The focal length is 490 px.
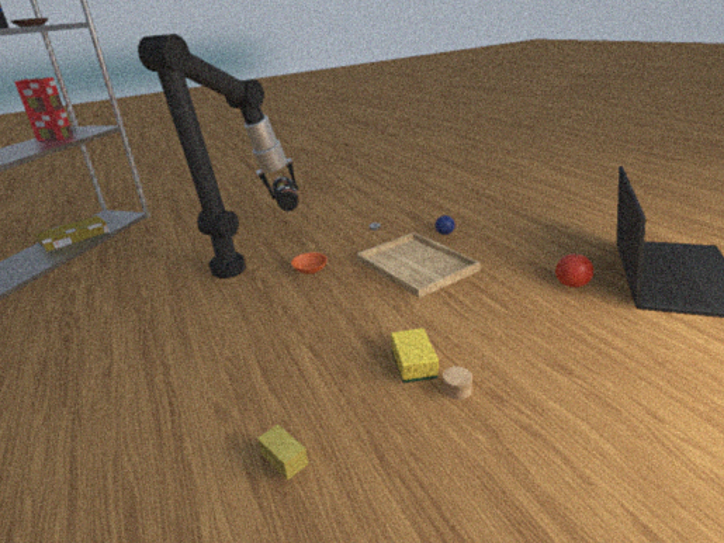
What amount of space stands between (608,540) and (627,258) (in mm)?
652

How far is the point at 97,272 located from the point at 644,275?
133.4 cm

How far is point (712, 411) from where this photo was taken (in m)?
0.744

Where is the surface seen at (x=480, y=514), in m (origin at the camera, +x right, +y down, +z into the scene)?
(0.147, 0.304, 0.619)

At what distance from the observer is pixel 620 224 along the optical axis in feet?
3.769

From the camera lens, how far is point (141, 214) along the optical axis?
63.74 inches

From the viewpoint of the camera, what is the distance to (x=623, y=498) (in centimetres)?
62.7

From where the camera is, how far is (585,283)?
3.426ft

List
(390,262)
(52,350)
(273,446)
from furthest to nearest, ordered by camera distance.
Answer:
(390,262) > (52,350) > (273,446)

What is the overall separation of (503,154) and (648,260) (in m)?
0.962

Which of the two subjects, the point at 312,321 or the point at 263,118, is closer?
the point at 312,321

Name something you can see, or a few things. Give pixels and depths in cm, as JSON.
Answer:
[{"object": "sponge", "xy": [414, 355], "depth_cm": 83.8}, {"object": "bowl", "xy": [309, 262], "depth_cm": 124.2}, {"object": "jar", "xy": [286, 193], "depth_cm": 135.0}, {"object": "cylinder", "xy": [457, 383], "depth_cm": 78.5}]

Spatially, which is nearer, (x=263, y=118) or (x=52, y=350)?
(x=52, y=350)

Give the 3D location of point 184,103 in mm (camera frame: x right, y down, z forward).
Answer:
(-369, -349, 1002)

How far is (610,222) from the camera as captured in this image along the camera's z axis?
134.1 centimetres

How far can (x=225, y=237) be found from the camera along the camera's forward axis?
1.161 metres

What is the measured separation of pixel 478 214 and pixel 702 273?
57.0 cm

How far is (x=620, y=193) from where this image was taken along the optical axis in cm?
113.4
